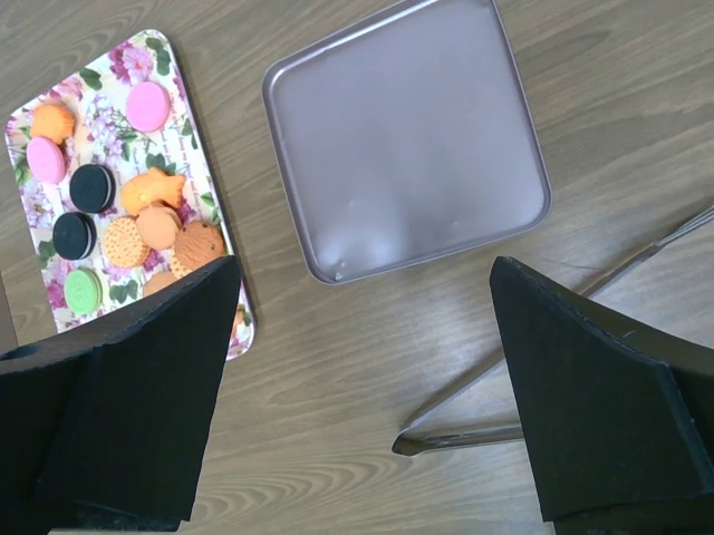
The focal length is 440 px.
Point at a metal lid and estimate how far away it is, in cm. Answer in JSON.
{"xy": [413, 145], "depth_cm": 34.2}
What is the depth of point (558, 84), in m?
0.317
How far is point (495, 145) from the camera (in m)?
0.323
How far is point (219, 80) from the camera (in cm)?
40.2
